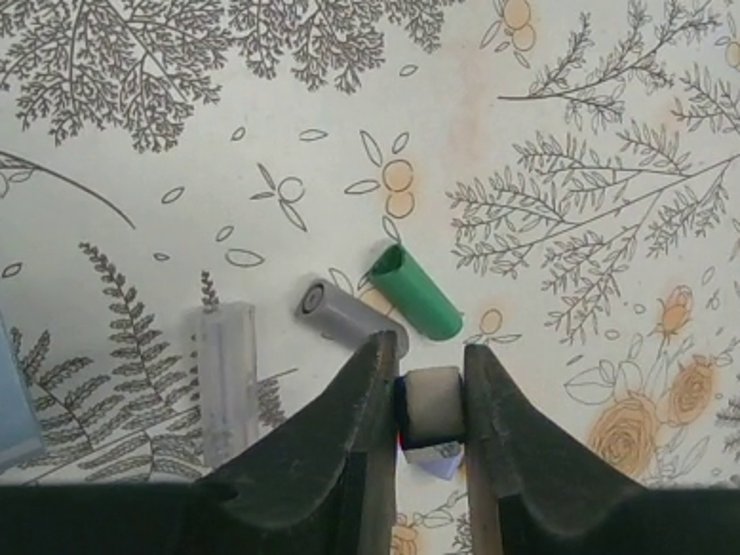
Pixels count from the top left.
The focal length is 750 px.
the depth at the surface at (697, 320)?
Looks like 28.5 centimeters.
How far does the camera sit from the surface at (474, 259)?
It's roughly 22.5 centimeters from the lens.
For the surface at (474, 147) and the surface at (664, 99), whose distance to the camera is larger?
That's the surface at (664, 99).
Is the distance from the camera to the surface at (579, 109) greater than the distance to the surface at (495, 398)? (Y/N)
Y
